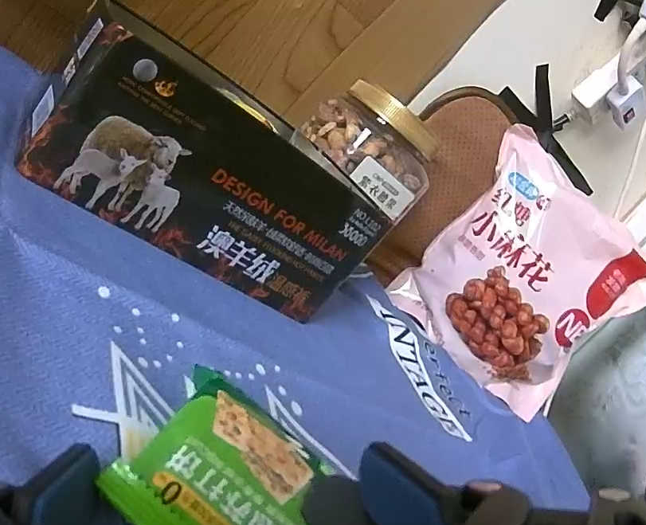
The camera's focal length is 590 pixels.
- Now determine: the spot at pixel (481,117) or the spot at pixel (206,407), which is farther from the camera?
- The spot at pixel (481,117) sits farther back.
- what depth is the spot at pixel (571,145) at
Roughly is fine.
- 653 mm or so.
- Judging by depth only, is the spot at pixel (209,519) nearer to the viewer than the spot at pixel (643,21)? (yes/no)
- Yes
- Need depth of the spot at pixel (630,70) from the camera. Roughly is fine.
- Estimated at 551 mm.
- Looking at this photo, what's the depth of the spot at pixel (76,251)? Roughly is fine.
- That's 227 mm.
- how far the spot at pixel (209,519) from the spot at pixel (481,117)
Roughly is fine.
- My estimate is 510 mm.
